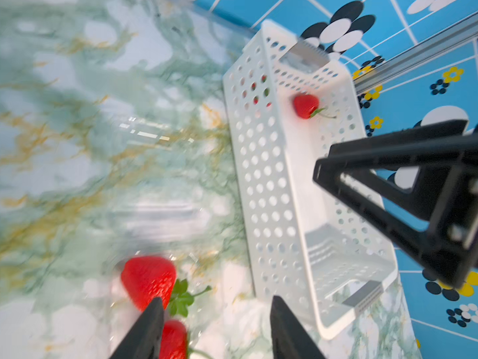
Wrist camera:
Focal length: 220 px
How far from the tips of my gripper is the strawberry at [148, 276], in meters? Round it.
0.10

The gripper tips — how far from the white basket at [298, 223], in meters? Round it.
0.13

